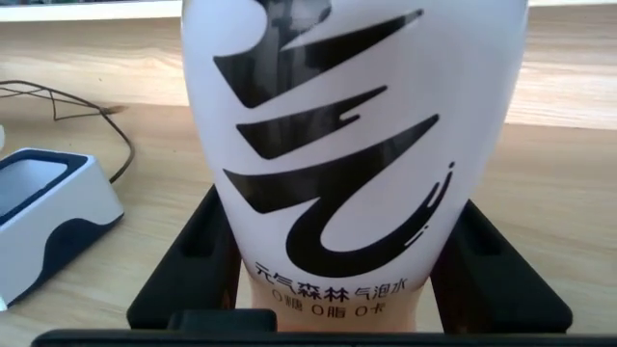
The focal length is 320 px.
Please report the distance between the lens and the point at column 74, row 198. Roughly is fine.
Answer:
Approximately 25 cm
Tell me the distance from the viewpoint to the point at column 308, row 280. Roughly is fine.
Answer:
Approximately 8 cm
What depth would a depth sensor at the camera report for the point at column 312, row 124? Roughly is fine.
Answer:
Approximately 6 cm
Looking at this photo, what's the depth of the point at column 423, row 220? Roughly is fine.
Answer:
Approximately 7 cm
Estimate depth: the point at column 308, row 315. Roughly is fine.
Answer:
Approximately 8 cm
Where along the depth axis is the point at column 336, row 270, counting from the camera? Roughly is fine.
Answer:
Approximately 7 cm
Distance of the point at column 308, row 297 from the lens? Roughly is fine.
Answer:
Approximately 8 cm
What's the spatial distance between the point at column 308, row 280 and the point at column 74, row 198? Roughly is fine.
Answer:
Approximately 26 cm
